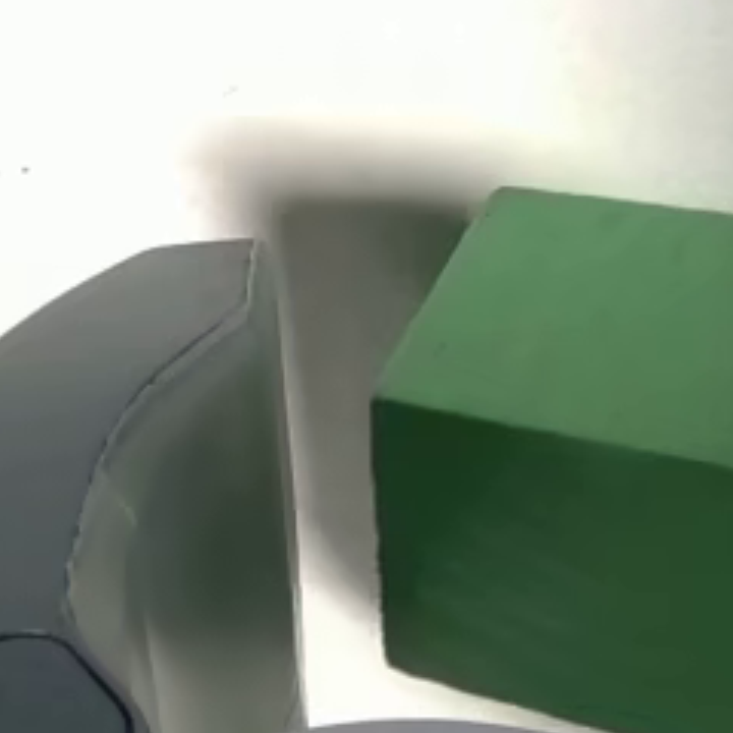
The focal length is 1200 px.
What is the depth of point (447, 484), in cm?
11.3
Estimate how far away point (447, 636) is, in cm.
12.4
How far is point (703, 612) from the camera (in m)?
0.109
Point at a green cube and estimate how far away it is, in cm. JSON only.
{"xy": [609, 404], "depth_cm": 10.6}
